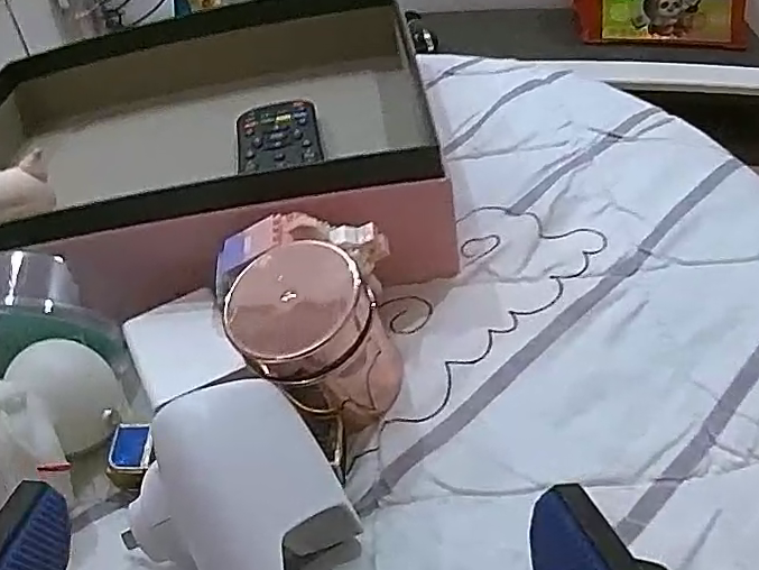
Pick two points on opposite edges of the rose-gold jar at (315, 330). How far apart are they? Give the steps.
Actual size ~ 6.6 cm
Endpoints: (257, 257), (382, 414)
Apparent size = sqrt((382 - 257)**2 + (414 - 257)**2) = 201 px
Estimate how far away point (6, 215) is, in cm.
33.1
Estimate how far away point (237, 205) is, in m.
0.25
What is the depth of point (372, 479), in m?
0.21
